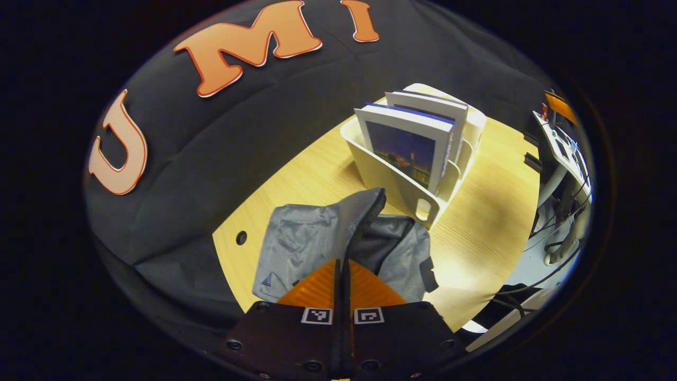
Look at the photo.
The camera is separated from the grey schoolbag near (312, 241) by 14.6 in.
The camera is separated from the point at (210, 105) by 10.8 in.
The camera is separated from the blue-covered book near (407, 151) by 9.9 in.
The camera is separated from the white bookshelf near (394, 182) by 11.8 in.
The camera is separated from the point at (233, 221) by 21.7 in.
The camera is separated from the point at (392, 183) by 12.2 in.
